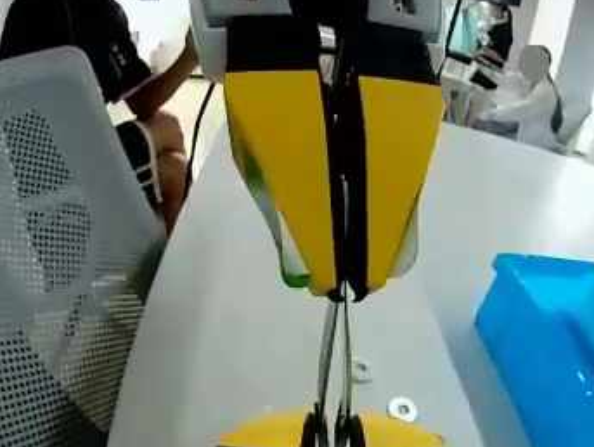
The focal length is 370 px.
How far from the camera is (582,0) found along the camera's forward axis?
2.490 metres

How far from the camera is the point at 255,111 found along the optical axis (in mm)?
72

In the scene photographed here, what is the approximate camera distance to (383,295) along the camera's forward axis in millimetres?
240

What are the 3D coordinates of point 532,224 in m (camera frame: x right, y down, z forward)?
(0.280, -0.003, 0.374)

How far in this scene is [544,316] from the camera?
15.4cm

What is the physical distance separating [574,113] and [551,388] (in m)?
2.497

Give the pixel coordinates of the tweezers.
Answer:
[333,343]

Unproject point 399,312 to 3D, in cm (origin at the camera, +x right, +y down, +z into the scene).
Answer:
(6.6, 5.8, 22.6)

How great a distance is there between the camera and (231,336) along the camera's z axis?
19.4 centimetres

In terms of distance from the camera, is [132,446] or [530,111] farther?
[530,111]

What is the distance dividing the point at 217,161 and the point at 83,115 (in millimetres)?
196

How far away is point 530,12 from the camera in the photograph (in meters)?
3.207

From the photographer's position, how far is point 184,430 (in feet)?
0.464

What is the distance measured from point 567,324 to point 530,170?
44.6 cm

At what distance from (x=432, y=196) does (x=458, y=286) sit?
0.158 metres

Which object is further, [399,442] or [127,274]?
[127,274]

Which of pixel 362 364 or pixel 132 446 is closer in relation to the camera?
pixel 132 446

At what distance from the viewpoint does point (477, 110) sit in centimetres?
213.8
